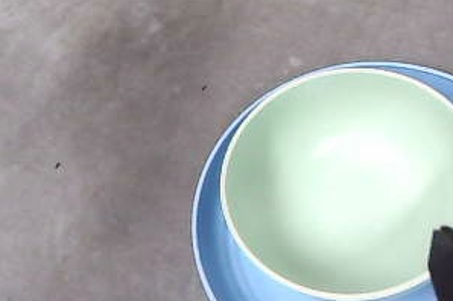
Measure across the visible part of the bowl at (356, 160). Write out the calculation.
True size ≈ 13.6 cm
Opposite edges: (266, 269), (438, 92)
Size in the image = sqrt((438 - 266)^2 + (269 - 92)^2) = 247 px
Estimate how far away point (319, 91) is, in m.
0.419
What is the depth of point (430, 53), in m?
0.456
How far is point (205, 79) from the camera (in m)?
0.503
